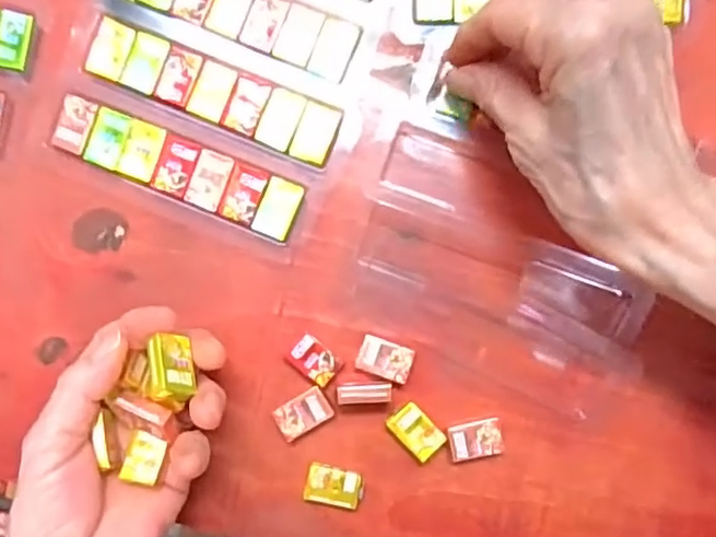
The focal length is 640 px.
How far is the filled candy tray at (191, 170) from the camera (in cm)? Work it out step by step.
Opposite edges: (56, 118), (296, 217)
Actual span ≈ 12.1 cm
Span in pixels = sqrt((296 - 56)^2 + (217 - 118)^2) = 260 px
Depth = focal length * actual span / span in pixels = 640 * 12.1 / 260 = 29.8 cm
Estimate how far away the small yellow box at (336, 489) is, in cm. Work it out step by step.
Opposite edges: (305, 480), (363, 492)
Actual span ≈ 2.8 cm
Span in pixels = sqrt((363 - 305)^2 + (492 - 480)^2) = 59 px
Depth = focal length * actual span / span in pixels = 640 * 2.8 / 59 = 30.4 cm
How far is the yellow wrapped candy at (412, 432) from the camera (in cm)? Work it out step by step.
Opposite edges: (396, 410), (436, 453)
Actual span ≈ 2.8 cm
Span in pixels = sqrt((436 - 396)^2 + (453 - 410)^2) = 59 px
Depth = focal length * actual span / span in pixels = 640 * 2.8 / 59 = 30.4 cm
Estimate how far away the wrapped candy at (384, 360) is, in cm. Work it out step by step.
Opposite edges: (358, 350), (411, 369)
Actual span ≈ 2.6 cm
Span in pixels = sqrt((411 - 358)^2 + (369 - 350)^2) = 56 px
Depth = focal length * actual span / span in pixels = 640 * 2.6 / 56 = 29.7 cm
